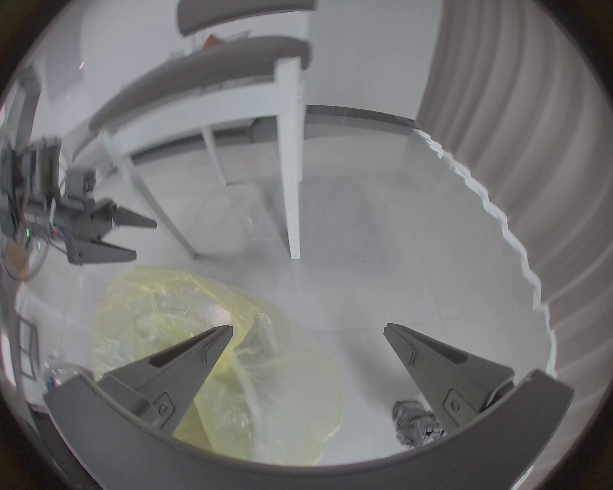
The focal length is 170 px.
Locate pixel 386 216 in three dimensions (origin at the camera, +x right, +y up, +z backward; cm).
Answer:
(29.0, 10.8, -56.4)

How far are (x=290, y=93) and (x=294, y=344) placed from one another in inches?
17.42

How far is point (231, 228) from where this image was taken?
20.84 inches

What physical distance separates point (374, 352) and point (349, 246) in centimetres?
29.3

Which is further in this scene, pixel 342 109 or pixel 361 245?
pixel 342 109

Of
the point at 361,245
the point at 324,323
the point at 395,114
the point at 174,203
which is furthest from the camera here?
the point at 395,114

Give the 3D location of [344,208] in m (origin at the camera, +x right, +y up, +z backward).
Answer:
(0.139, 0.137, -0.585)

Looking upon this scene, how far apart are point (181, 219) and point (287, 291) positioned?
0.521 m

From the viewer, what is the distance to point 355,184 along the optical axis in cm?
67.2

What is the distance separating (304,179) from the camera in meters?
0.687

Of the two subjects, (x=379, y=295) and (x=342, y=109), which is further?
(x=342, y=109)

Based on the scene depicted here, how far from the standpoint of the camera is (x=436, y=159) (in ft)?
3.027

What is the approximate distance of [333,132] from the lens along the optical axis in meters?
1.064

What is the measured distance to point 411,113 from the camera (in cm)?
122.5

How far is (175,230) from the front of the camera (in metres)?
0.379

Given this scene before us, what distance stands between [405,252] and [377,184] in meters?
0.361

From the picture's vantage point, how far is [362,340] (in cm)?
34.1

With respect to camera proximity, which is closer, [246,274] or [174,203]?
[246,274]

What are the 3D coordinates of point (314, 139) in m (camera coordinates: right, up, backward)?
(0.049, 0.689, -0.963)

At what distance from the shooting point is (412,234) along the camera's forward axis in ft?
1.701

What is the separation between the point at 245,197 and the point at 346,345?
603 mm

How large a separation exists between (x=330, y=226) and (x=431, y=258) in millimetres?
353

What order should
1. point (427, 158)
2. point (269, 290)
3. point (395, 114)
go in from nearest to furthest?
point (269, 290), point (427, 158), point (395, 114)
